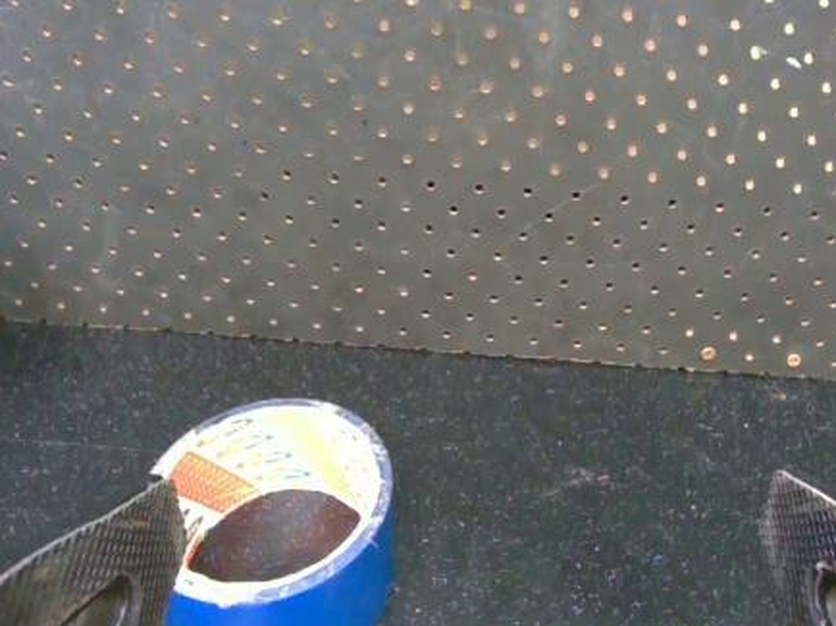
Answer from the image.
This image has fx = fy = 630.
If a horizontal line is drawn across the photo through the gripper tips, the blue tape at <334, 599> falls below it.
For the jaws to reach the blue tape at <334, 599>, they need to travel 46 millimetres to the left, 107 millimetres down and 55 millimetres forward.
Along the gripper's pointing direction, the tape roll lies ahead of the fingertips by 130 millimetres.
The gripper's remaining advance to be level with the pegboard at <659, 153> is 245 millimetres.
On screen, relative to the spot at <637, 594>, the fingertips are higher.
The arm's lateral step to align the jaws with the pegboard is 90 millimetres to the right.
